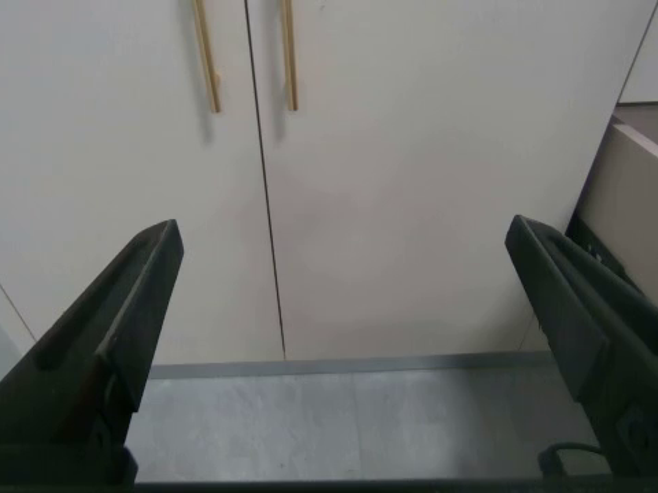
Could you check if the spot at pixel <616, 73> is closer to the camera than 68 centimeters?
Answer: yes
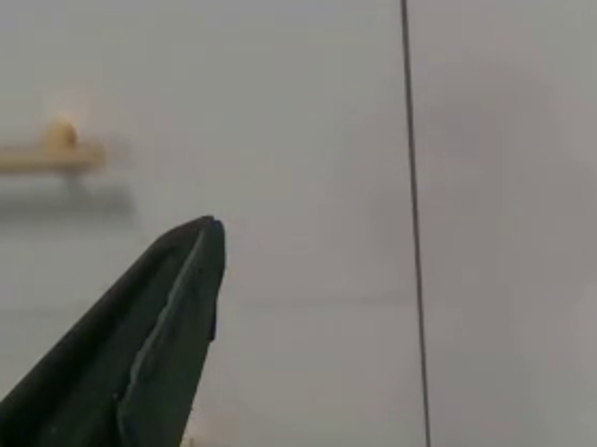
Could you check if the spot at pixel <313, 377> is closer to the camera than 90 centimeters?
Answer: yes
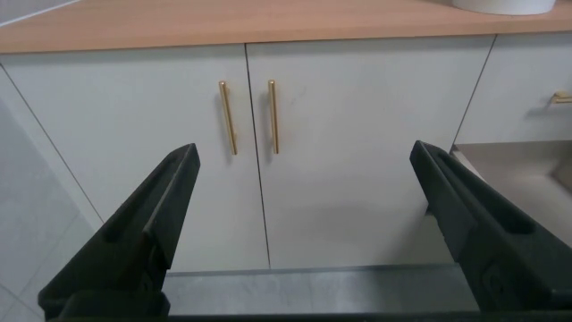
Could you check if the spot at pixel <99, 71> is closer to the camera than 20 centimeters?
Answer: no
